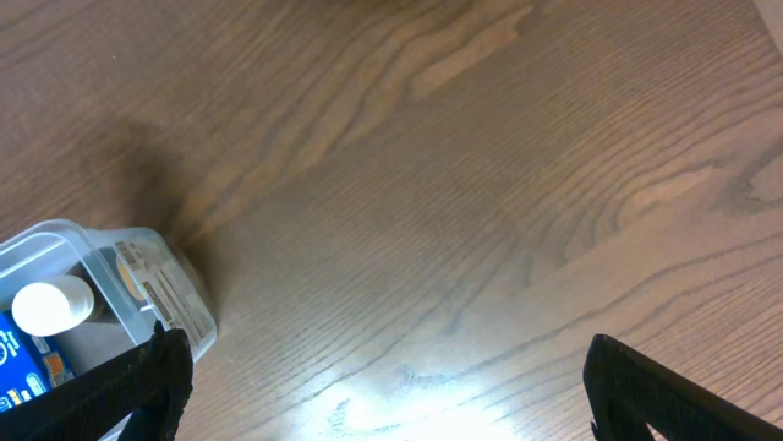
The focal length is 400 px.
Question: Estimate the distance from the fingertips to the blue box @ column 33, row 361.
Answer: 0.342m

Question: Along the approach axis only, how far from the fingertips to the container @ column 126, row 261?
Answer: 0.145m

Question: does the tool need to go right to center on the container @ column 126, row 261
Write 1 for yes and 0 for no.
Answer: 0

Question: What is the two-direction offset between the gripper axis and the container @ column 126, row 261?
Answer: left 0.169m, down 0.059m

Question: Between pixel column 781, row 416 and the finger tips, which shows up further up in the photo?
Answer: the finger tips

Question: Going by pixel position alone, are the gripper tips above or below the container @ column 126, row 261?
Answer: below

